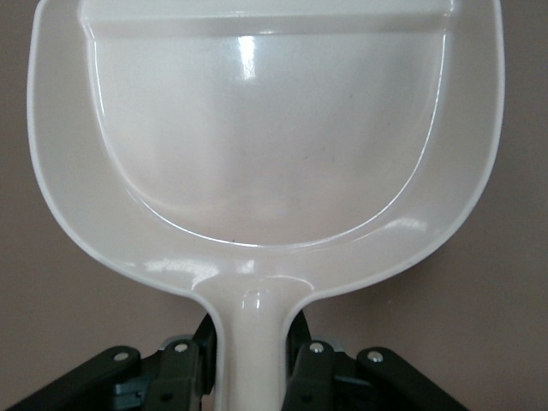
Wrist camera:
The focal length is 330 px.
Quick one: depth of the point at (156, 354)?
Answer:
Approximately 122 mm.
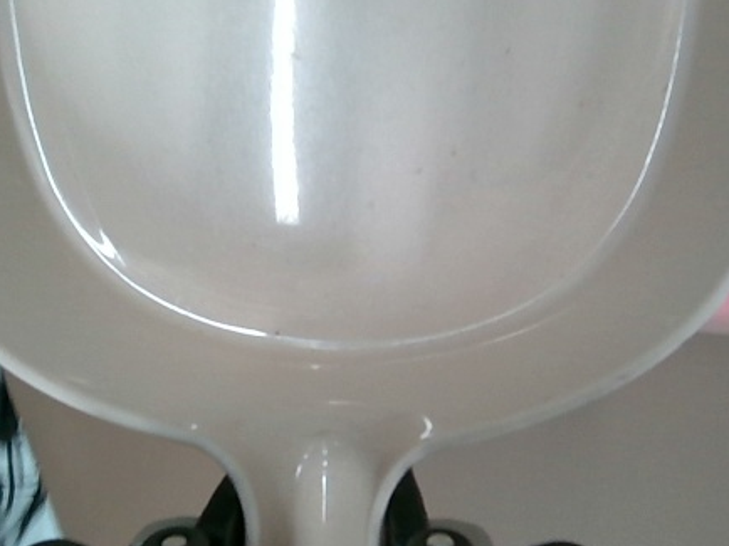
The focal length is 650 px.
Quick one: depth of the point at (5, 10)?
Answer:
Approximately 195 mm.
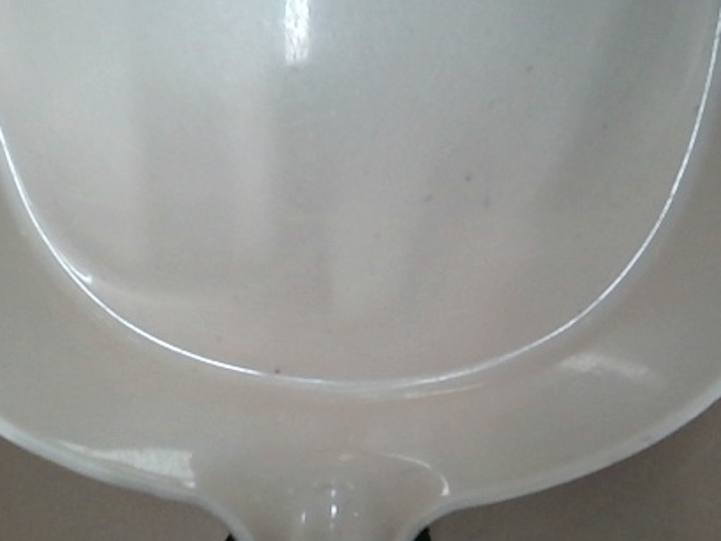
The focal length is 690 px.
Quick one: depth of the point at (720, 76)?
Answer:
Approximately 190 mm.
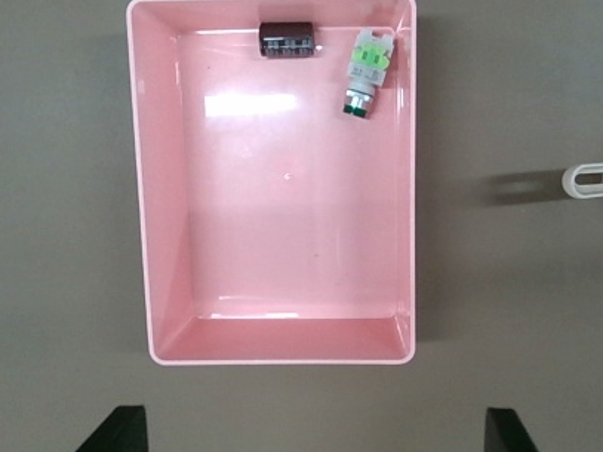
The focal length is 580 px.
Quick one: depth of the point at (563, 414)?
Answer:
Approximately 599 mm.
